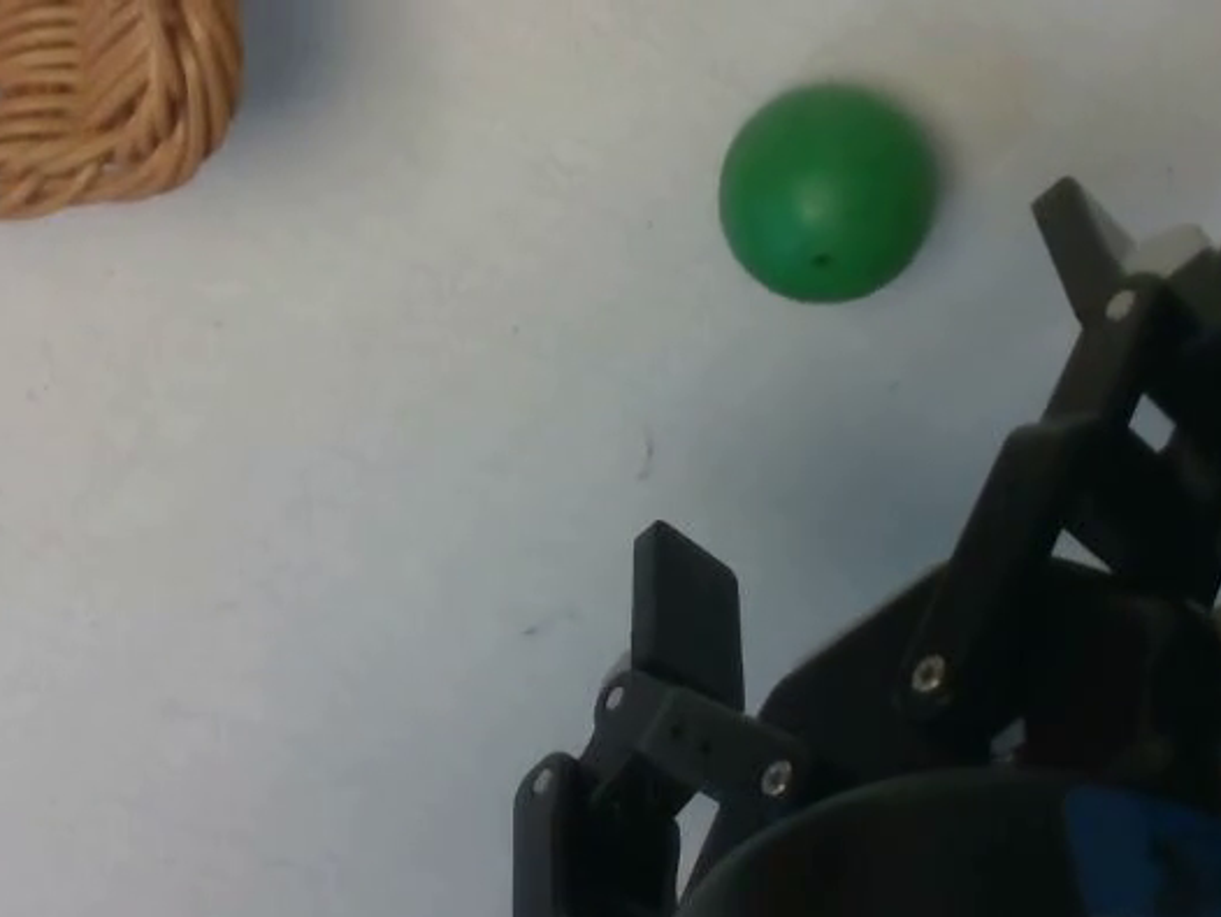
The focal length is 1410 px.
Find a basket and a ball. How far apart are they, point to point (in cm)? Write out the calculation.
Basket: pixel (89, 91), depth ≈ 25.2 cm
Ball: pixel (825, 191), depth ≈ 27.6 cm
Difference in the image plane ≈ 13.3 cm
Depth difference = 27.6 − 25.2 = 2.4 cm
Total distance = √(difference in the image plane² + depth difference²) = √(13.3² + 2.4²) = 13.5 cm
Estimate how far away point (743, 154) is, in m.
0.284
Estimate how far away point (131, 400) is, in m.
0.360
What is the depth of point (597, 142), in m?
0.309
